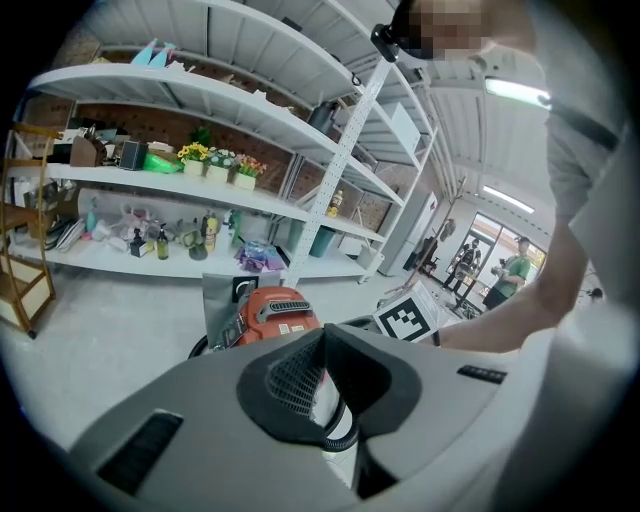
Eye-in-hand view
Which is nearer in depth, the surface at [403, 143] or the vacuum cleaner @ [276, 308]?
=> the vacuum cleaner @ [276, 308]
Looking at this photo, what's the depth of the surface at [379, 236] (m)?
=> ~1.52 metres
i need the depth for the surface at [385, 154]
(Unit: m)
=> ~1.40 metres
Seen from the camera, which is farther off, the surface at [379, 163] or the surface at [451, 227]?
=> the surface at [379, 163]
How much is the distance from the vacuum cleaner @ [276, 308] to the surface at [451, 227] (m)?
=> ~1.96 metres
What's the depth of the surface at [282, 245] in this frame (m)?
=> ~1.41 metres
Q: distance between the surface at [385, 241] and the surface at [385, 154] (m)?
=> ~0.96 metres
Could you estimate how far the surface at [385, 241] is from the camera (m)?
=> ~1.57 metres
